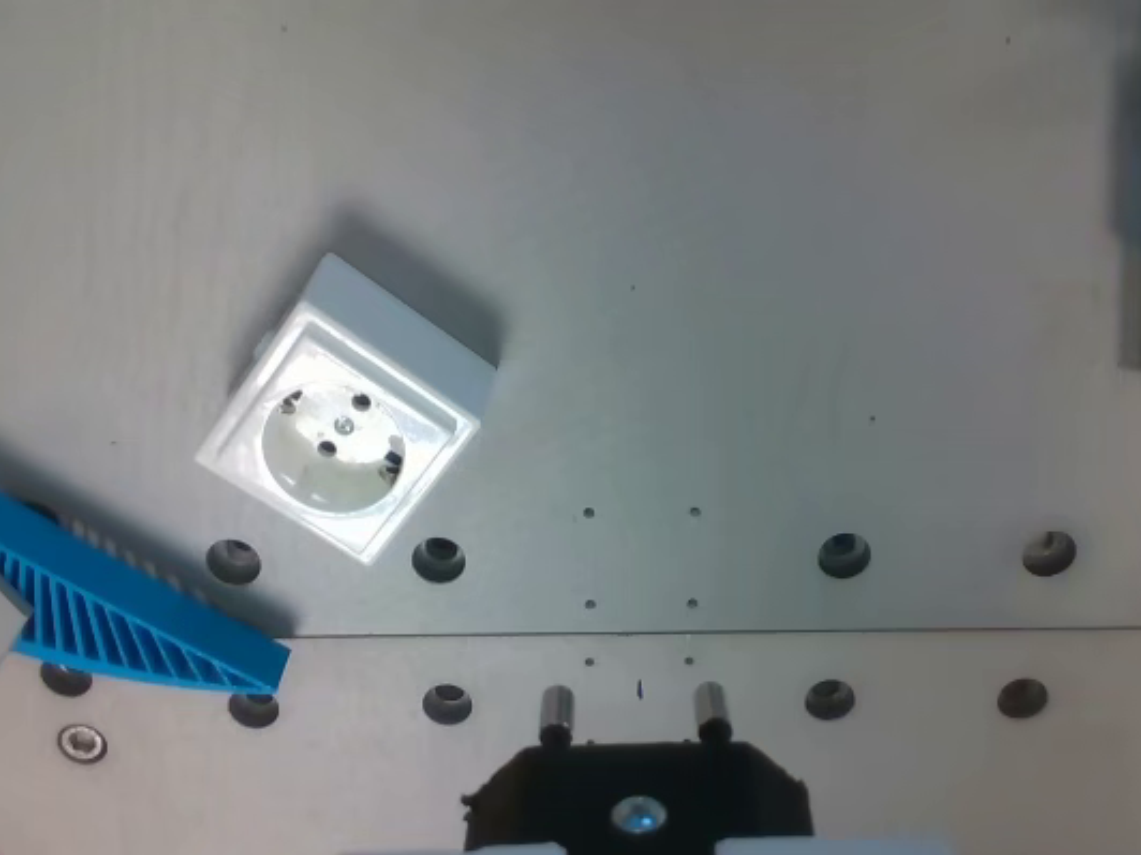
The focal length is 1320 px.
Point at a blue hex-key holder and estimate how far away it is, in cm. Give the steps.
Pixel: (106, 620)
Edges: (60, 662), (116, 560)
Span in pixels = sqrt((116 - 60)^2 + (662 - 560)^2) = 116 px
True span: about 3.6 cm
Depth = focal length * true span / span in pixels = 1320 * 3.6 / 116 = 41.0 cm
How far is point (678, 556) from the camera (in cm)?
44.9
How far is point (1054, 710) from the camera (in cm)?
48.1
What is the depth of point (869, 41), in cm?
37.5
